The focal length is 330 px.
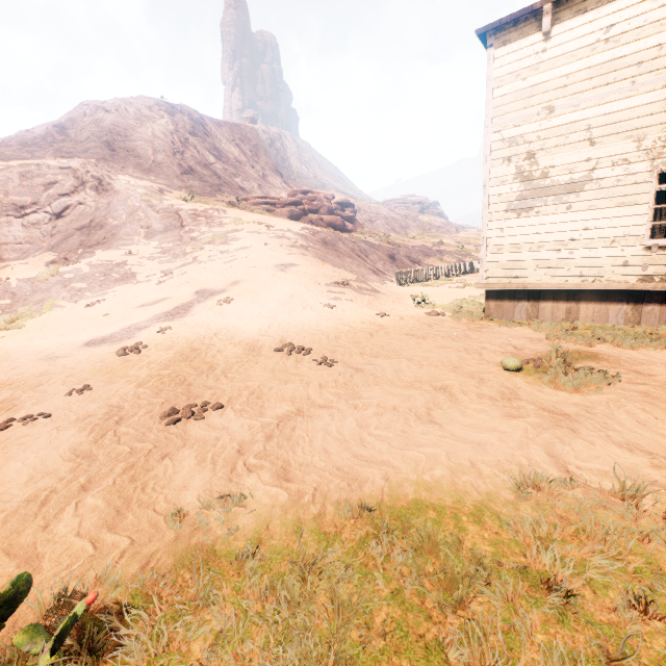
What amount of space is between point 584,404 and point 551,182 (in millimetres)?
6171

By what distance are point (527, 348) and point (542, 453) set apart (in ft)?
13.2

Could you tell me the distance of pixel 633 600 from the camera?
1.82 m

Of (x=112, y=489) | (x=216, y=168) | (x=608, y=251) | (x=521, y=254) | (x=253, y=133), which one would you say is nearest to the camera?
(x=112, y=489)

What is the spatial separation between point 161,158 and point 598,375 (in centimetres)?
4146

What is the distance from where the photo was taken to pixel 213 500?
2.73 meters

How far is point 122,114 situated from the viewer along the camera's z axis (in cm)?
3753

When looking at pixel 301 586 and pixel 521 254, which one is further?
pixel 521 254

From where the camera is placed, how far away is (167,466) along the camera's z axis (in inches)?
130

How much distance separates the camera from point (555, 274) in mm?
8281

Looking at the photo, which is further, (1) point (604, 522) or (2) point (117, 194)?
(2) point (117, 194)

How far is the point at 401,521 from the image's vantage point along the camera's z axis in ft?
8.30

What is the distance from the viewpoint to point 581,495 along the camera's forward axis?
2.71 metres

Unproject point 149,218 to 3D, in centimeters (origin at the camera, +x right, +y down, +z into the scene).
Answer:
(-1220, -764, 2212)

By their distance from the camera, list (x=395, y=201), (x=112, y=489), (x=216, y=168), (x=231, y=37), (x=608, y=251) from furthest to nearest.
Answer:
(x=231, y=37) → (x=395, y=201) → (x=216, y=168) → (x=608, y=251) → (x=112, y=489)

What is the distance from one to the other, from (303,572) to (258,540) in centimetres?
49

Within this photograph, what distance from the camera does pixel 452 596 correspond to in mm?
1957

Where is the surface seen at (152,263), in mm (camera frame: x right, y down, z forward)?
(-9717, -3724, 17922)

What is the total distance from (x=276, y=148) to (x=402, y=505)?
75.9 m

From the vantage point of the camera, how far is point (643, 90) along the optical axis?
673 cm

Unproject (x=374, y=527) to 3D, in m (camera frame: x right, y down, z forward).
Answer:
(0.31, 1.45, 2.48)

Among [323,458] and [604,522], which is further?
[323,458]

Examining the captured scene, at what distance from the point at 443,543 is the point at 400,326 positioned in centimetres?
756
